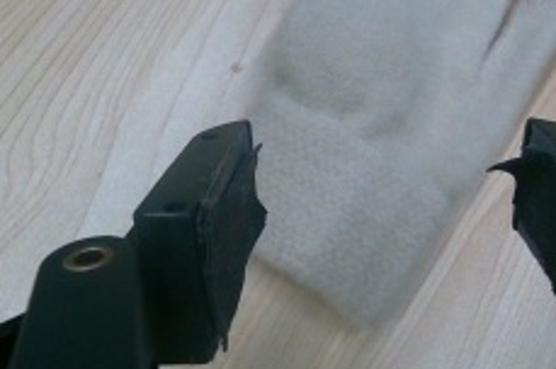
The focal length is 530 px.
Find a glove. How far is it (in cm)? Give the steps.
Location: (399, 66)
Edge pixels: (287, 15), (501, 150)
Apparent size = √((501 − 287)² + (150 − 15)²) = 253 px
Real size ≈ 9.2 cm
Distance = focal length × real size / apparent size = 530 × 9.2 / 253 = 19.3 cm
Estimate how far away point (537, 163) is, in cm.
9.8
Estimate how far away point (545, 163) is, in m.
0.10
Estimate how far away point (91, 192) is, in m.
0.18
